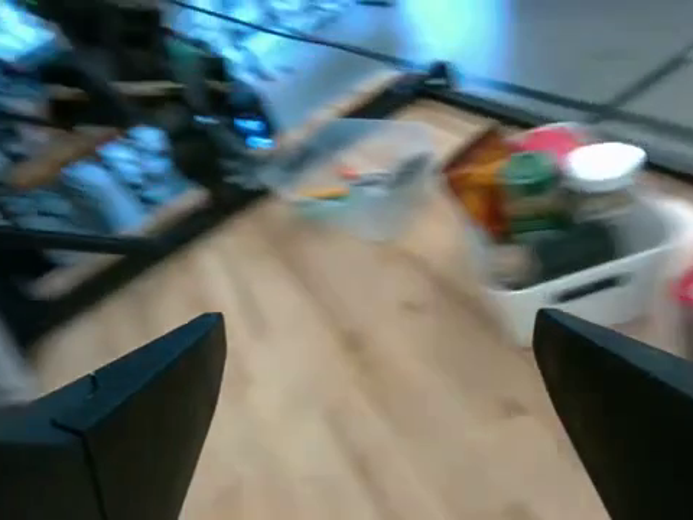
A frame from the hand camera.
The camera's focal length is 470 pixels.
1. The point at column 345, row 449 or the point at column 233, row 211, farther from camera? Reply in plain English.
The farther one is the point at column 233, row 211.
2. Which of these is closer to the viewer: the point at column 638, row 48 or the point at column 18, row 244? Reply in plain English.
That would be the point at column 18, row 244.
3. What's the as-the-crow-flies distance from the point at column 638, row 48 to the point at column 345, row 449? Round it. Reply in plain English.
That's roughly 102 inches.
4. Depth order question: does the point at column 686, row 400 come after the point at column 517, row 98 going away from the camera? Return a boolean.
false
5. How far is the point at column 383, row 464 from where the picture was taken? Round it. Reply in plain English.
It's about 14 inches away.
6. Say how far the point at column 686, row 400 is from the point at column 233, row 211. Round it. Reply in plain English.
Close to 28 inches.
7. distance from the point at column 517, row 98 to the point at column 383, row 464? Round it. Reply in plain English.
roughly 92 inches
